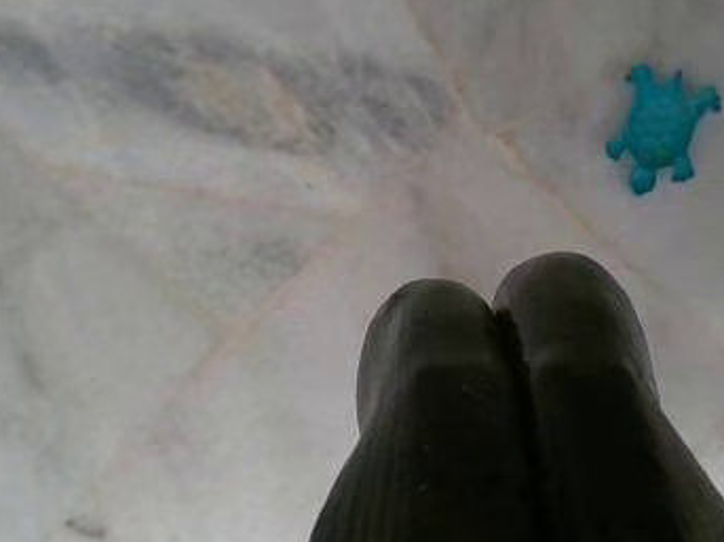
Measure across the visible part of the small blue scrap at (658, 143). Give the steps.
Real size ≈ 9.0 cm
Edges: (644, 193), (679, 73)
Size in the image = √((679 - 644)² + (193 - 73)²) = 125 px
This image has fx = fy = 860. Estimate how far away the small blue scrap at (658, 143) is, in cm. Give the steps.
Distance = focal length · real size / size in the image = 860 · 9.0 / 125 = 61.9 cm
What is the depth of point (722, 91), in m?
0.63
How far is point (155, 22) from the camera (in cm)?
65.6
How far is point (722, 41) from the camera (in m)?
0.63
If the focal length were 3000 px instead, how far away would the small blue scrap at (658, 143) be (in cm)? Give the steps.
Distance = focal length · real size / size in the image = 3000 · 9.0 / 125 = 216.0 cm
